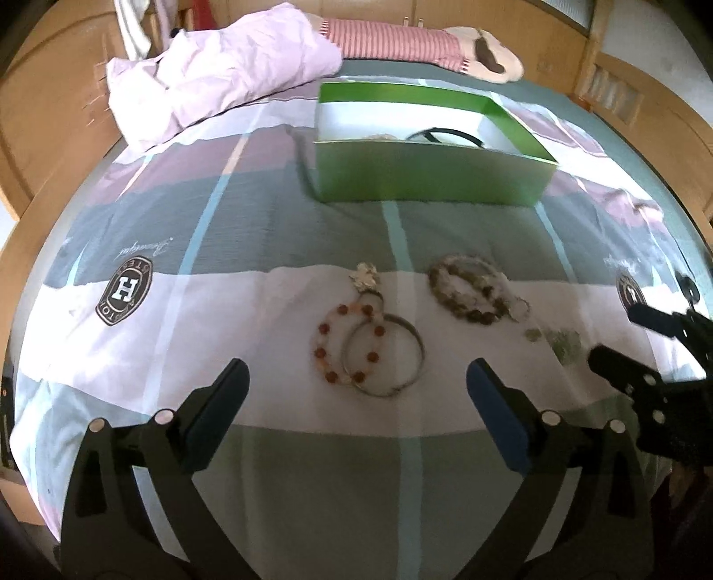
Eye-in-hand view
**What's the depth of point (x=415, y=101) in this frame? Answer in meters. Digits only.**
0.349

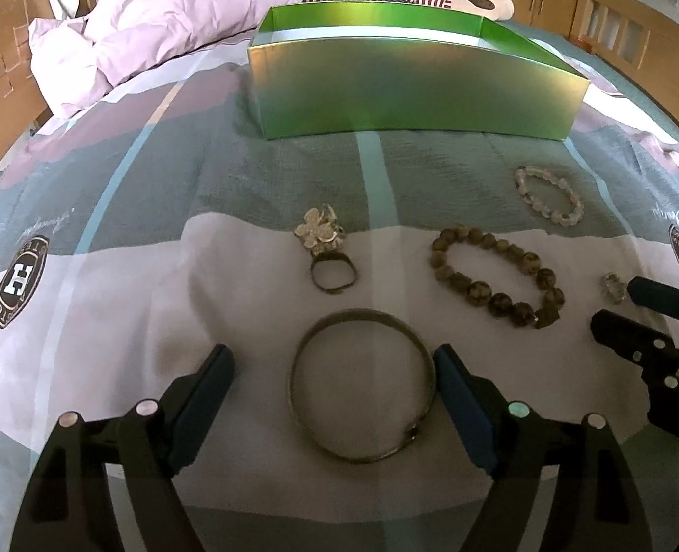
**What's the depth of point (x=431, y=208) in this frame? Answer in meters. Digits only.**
0.157

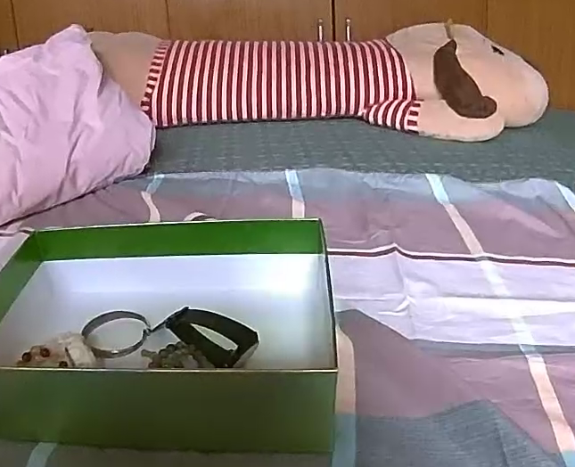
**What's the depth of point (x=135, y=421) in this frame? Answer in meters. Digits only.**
0.326

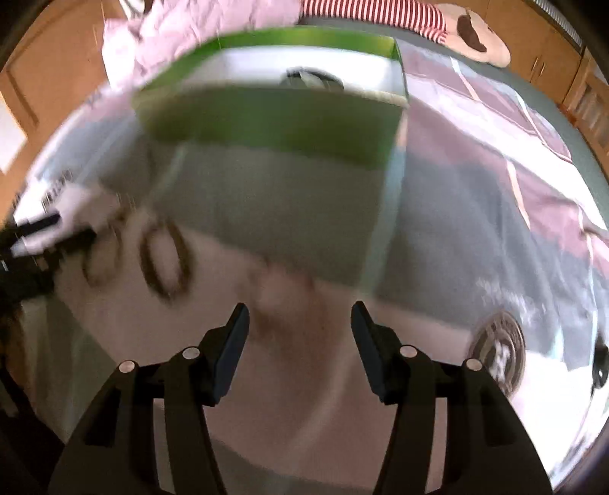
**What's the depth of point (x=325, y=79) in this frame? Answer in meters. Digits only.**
0.201

